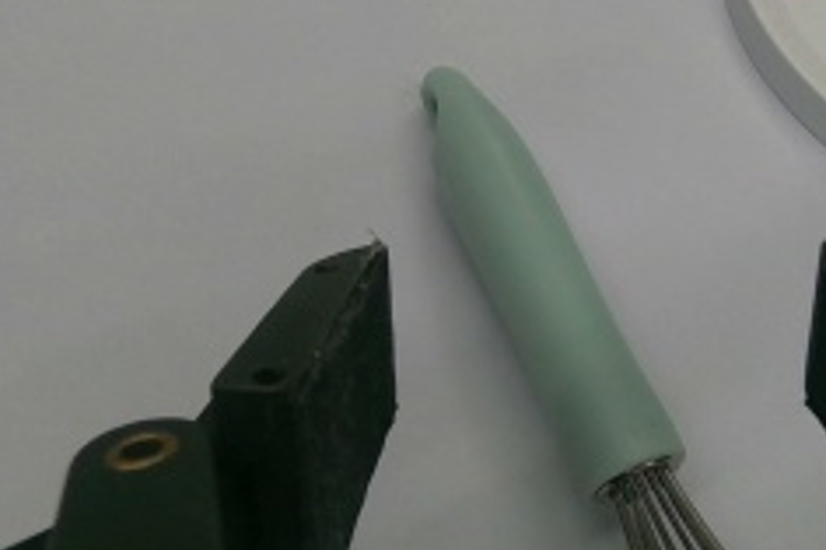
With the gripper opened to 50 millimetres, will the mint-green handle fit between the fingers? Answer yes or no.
Yes.
